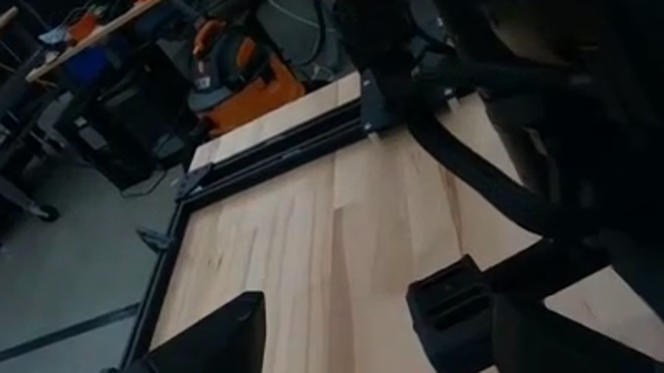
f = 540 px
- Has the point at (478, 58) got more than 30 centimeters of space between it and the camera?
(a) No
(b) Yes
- (a)
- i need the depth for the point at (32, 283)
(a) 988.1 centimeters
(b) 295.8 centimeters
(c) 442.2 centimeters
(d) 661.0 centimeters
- (b)
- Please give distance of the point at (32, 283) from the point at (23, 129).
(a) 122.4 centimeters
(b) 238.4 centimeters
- (a)
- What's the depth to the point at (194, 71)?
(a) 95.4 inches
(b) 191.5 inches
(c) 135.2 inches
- (a)
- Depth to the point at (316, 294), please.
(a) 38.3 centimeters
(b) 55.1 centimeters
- (b)
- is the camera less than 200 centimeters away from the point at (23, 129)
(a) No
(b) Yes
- (a)
